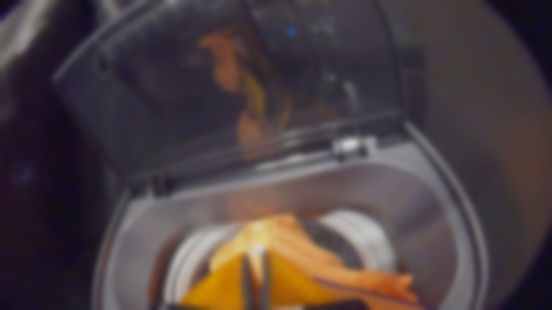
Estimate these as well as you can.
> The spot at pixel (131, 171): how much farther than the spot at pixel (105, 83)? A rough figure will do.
by 10 cm
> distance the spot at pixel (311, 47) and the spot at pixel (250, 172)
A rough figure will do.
The distance is about 16 cm.
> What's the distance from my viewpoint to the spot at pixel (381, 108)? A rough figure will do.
19 cm.
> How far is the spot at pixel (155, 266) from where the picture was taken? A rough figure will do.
I'd say 21 cm.
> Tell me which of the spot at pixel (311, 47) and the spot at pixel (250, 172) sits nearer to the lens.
That's the spot at pixel (311, 47).
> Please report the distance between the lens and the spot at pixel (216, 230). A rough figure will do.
The depth is 27 cm.
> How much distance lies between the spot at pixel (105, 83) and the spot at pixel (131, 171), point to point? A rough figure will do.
Roughly 15 cm.
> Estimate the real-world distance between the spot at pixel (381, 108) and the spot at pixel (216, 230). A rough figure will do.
Straight line: 27 cm.
